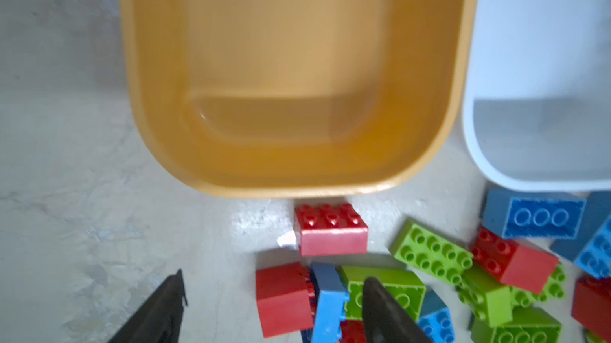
Prompt: How far to the left or right of where the gripper is pointing is the red lego @ column 331, row 230?
Response: Looks like 1.7 inches to the right.

Prompt: how much do we shift the wrist sideways to center the fingers on the blue lego brick @ column 519, row 215
Response: Around 7.9 inches to the right.

Prompt: How far does the camera sit from the red lego @ column 331, row 230?
Response: 7.3 inches from the camera.

Prompt: How far is the blue lego brick @ column 519, row 215 beyond where the jaws currently end, along the gripper axis?
Response: Around 3.9 inches forward.

